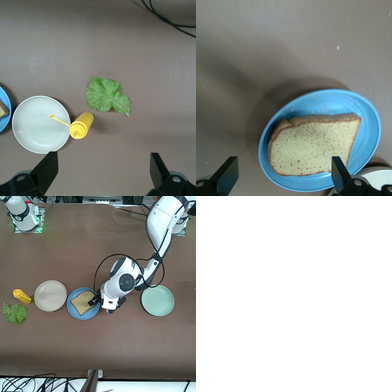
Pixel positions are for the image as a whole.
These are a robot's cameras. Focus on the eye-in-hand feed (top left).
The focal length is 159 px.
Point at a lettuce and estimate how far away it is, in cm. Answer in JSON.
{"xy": [106, 96], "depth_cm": 53.4}
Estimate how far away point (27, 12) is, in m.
0.513
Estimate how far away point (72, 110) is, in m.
0.548
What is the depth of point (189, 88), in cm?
53.2
